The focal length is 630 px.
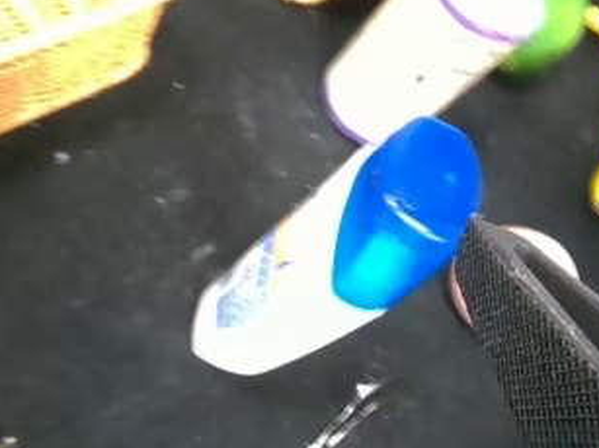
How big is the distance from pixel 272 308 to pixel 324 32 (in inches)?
10.12

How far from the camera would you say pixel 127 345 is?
0.294 m

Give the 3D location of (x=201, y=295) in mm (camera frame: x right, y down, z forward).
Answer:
(-51, 37, 323)

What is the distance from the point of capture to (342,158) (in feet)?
1.321

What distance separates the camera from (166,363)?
30.0 centimetres

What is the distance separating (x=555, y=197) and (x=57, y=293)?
1.138ft

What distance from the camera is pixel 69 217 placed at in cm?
30.5

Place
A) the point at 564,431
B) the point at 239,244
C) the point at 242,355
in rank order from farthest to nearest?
the point at 239,244 > the point at 242,355 > the point at 564,431

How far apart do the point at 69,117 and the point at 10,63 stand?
0.224 feet

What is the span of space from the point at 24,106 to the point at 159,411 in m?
0.166

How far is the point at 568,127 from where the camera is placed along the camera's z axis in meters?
0.512

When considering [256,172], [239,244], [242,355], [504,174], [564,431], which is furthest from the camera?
[504,174]

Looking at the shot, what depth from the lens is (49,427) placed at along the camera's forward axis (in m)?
0.262

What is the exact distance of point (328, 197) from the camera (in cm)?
21.8

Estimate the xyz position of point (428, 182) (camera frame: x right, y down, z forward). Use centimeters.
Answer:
(3.5, -1.2, 19.2)

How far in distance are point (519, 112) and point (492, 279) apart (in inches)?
15.83

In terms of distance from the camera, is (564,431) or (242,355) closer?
(564,431)

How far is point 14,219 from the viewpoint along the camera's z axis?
29.1cm

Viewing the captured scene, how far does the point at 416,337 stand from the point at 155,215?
16.5 cm

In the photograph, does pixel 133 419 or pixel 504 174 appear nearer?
pixel 133 419

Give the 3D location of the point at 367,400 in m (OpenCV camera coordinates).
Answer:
(0.035, 0.095, 0.346)

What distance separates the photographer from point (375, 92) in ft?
1.255

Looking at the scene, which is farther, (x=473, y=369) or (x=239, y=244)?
(x=473, y=369)
